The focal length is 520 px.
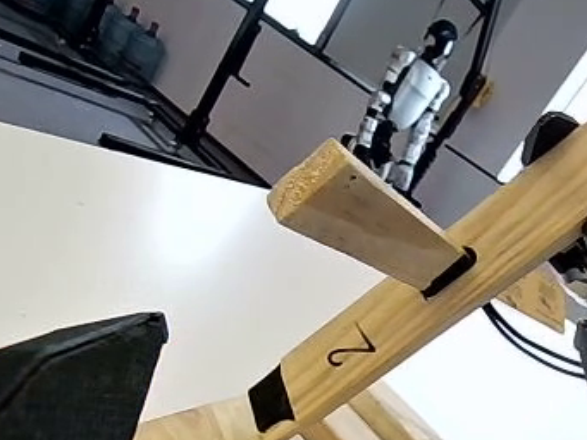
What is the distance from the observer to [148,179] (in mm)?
608

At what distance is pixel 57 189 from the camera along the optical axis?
0.482 meters

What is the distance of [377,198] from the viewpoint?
184mm

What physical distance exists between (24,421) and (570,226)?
22.8 centimetres

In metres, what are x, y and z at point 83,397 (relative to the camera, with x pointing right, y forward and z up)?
(-0.029, 0.077, -0.025)

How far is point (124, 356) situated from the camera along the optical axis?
8.9 cm

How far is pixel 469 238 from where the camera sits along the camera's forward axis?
0.249m

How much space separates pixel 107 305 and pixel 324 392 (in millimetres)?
179

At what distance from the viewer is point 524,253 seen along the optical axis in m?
0.233

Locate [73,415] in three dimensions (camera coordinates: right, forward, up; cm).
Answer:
(-2.9, 7.4, -2.7)

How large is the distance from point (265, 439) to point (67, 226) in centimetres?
25.2

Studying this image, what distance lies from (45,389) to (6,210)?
38.3 centimetres

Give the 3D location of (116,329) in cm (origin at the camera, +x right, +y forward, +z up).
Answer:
(-2.8, 8.8, -1.8)

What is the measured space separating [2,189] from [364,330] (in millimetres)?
314

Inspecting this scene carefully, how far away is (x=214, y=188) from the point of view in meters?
0.700

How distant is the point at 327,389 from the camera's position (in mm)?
257

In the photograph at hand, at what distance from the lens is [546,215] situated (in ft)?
0.766

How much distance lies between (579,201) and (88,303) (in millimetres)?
302
